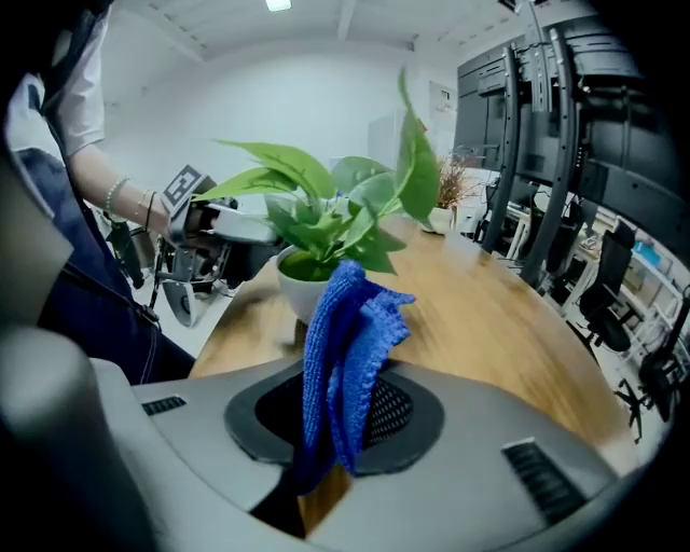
Am I right that the spot at pixel [329, 133] is closer to the camera than the spot at pixel [264, 225], or not? Reply YES or NO.
NO
Hey, which is nearer the camera, the spot at pixel [258, 235] or the spot at pixel [313, 406]?
spot at pixel [313, 406]
Find the difference in distance from the camera, the spot at pixel [289, 335] versus the spot at pixel [261, 373]. Measure in mm. Number only.
120
depth of the spot at pixel [397, 353]
Measure in mm. Number only.
168
If you stretched a string from the spot at pixel [289, 335] straight to the spot at pixel [264, 225], how long would it be? Measure in mm. Number only.
132
how far is it the spot at pixel [258, 235] to the spot at pixel [313, 406]
Measure in mm. Number only.
160
